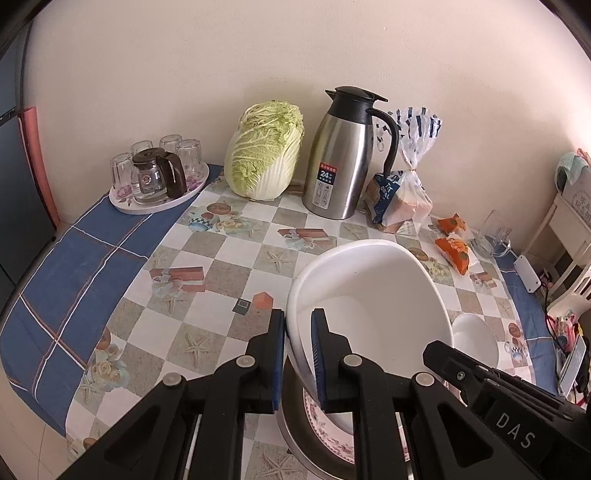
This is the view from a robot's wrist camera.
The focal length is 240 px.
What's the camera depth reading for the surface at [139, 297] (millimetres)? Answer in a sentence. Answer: From where the picture was taken, the surface at [139, 297] is about 292 mm away.
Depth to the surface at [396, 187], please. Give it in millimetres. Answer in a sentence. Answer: The camera sees the surface at [396, 187] at a depth of 435 mm.
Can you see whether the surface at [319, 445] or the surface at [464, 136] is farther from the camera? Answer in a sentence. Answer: Between the surface at [319, 445] and the surface at [464, 136], the one lying at greater depth is the surface at [464, 136].
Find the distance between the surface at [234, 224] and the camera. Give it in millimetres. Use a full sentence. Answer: The distance from the camera to the surface at [234, 224] comes out to 444 mm.
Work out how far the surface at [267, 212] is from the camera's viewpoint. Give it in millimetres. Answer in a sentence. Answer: From the lens, the surface at [267, 212] is about 486 mm away.
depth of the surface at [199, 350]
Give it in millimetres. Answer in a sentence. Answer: From the look of it, the surface at [199, 350] is 257 mm from the camera.
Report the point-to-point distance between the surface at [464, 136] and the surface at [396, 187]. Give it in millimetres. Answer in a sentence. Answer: The surface at [396, 187] lies at a distance from the surface at [464, 136] of about 279 mm.
